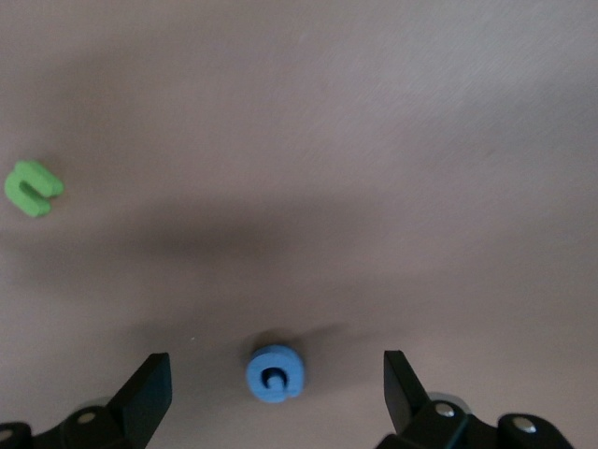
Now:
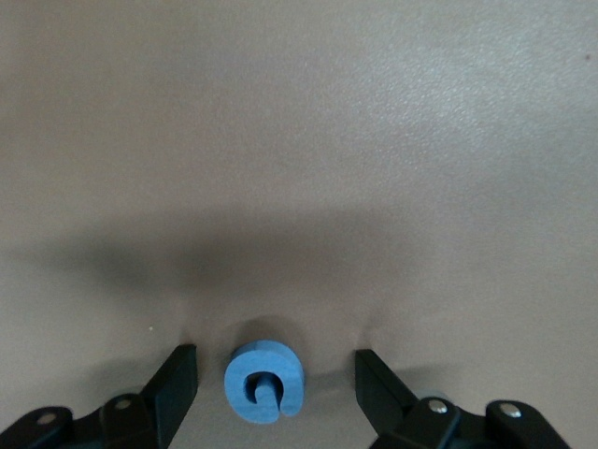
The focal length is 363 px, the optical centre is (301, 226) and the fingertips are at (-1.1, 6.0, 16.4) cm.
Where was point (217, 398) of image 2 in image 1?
[241, 385]
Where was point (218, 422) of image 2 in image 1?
[242, 401]
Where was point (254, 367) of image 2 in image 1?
[267, 364]
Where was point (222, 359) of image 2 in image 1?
[244, 358]
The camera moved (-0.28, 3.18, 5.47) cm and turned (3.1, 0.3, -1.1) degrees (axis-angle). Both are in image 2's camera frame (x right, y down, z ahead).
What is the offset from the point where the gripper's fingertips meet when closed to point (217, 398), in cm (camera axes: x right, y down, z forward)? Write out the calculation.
Match in image 1: (241, 385)
Lens distortion: small
Corrected for the turn = (241, 385) rotated by (-3.1, -0.3, 1.1) degrees = (234, 408)
Shift in x = 234 - 217 = 17 px
Pixels from centre = 234 - 301 = -67 px
Depth = (focal length * move right - pixels from centre * move ahead) / shift = (363 * (-0.28) - (-67) * 5.47) / 17 = (-101.64 - (-366.49)) / 17 = 264.85 / 17 = 15.6 cm
Right of the camera = (x - centre x) * depth / focal length = (217 - 301) * 15.6 / 363 = -3.6 cm
Down from the camera = (y - centre y) * depth / focal length = (398 - 226) * 15.6 / 363 = 7.4 cm
From the fingertips = (right, down, depth) - fingertips = (-3.6, 7.4, 15.6) - (-1.1, 6.0, 16.4) = (-2.5, 1.4, -0.8) cm
Between the fingers? maybe
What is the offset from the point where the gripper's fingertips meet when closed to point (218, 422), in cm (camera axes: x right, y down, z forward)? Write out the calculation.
Match in image 1: (242, 401)
Lens distortion: small
Corrected for the turn = (242, 401) rotated by (-3.1, -0.3, 1.1) degrees = (235, 425)
Shift in x = 235 - 218 = 17 px
Pixels from centre = 235 - 301 = -66 px
Depth = (focal length * move right - pixels from centre * move ahead) / shift = (363 * (-0.28) - (-66) * 5.47) / 17 = (-101.64 - (-361.02)) / 17 = 259.38 / 17 = 15.3 cm
Right of the camera = (x - centre x) * depth / focal length = (218 - 301) * 15.3 / 363 = -3.5 cm
Down from the camera = (y - centre y) * depth / focal length = (422 - 226) * 15.3 / 363 = 8.3 cm
From the fingertips = (right, down, depth) - fingertips = (-3.5, 8.3, 15.3) - (-1.1, 6.0, 16.4) = (-2.4, 2.3, -1.1) cm
Between the fingers? no
